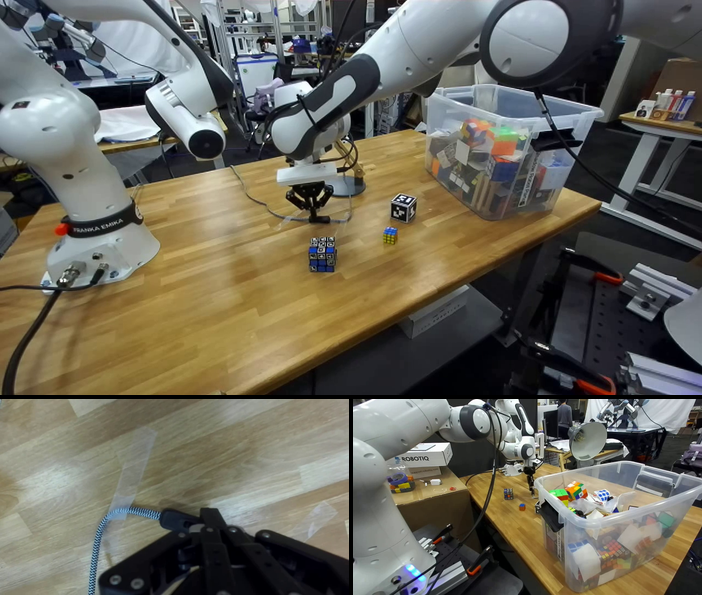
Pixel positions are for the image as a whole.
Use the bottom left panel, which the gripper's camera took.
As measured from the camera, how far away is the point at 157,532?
0.628 ft

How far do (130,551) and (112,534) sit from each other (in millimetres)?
24

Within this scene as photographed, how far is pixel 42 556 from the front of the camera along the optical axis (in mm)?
207

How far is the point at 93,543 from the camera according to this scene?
198mm

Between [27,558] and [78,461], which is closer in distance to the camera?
[78,461]

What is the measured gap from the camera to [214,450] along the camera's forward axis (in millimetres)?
164

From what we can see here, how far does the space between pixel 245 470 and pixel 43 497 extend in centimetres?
18.3

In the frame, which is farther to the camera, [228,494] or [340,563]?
[228,494]

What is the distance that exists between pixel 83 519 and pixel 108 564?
5.4 centimetres

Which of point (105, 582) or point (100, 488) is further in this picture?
point (100, 488)

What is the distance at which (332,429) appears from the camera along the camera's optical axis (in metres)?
0.155

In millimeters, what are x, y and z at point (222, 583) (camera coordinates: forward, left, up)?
(74, -18, -32)

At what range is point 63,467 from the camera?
175 millimetres

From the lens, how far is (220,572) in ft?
0.267

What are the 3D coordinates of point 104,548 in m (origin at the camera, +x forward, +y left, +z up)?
(0.199, 0.070, -0.050)

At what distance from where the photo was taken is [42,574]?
0.703 ft

